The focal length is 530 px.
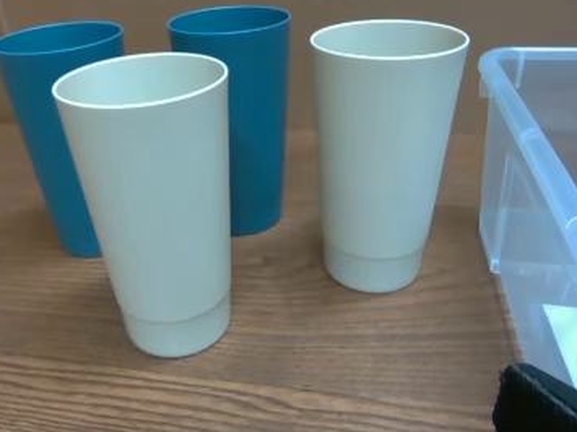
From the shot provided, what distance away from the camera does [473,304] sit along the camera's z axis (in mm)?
363

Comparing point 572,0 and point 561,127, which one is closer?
point 561,127

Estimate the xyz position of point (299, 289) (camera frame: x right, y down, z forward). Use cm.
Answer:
(0.7, 5.2, 37.8)

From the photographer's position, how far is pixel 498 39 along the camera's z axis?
1.790ft

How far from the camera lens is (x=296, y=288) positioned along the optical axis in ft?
1.25

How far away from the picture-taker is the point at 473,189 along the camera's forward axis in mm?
493

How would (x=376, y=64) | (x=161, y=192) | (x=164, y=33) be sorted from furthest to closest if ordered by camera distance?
(x=164, y=33) → (x=376, y=64) → (x=161, y=192)

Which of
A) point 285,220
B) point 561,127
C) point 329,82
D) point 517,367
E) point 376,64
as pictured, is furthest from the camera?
point 285,220

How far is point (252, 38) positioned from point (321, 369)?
21.4 centimetres

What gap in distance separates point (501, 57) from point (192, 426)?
0.31m

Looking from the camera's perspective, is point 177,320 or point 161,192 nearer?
point 161,192

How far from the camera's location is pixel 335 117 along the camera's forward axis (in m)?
0.31

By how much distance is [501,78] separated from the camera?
1.105 ft

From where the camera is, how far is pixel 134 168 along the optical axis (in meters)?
0.24

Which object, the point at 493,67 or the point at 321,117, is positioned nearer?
the point at 321,117

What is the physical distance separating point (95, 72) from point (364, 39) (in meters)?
0.17

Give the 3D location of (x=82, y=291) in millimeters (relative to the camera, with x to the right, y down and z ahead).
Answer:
(-152, 56, 378)

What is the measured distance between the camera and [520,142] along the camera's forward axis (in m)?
0.26

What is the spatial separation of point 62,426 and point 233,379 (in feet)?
0.32

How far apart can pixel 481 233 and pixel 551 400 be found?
1.165ft

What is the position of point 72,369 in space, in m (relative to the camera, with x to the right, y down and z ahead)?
(-0.133, 0.094, 0.317)

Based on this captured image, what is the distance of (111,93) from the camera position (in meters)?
0.30

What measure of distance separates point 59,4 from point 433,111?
1.604ft
